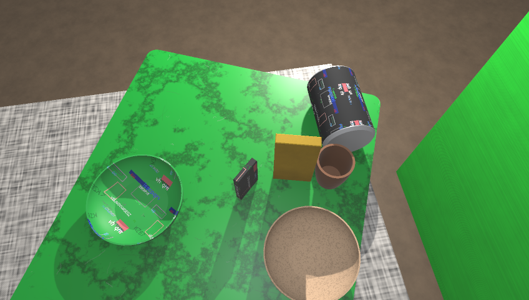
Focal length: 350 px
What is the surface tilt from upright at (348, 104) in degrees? 89 degrees
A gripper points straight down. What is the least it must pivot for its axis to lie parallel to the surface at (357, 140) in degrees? 0 degrees
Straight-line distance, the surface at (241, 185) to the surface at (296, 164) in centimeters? 8 centimetres
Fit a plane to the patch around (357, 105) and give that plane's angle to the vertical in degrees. 68 degrees
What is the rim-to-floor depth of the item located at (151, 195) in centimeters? 3 centimetres
